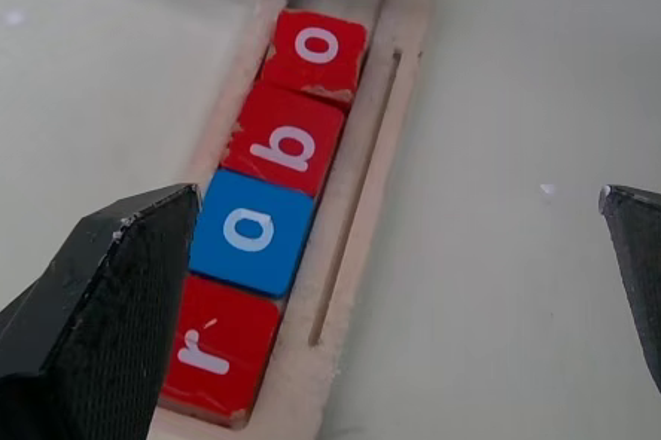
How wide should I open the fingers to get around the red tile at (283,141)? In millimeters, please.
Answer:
Around 32 mm across.
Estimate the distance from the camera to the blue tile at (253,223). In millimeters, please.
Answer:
171 mm, roughly.
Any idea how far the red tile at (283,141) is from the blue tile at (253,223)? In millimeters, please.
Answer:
Close to 28 mm.
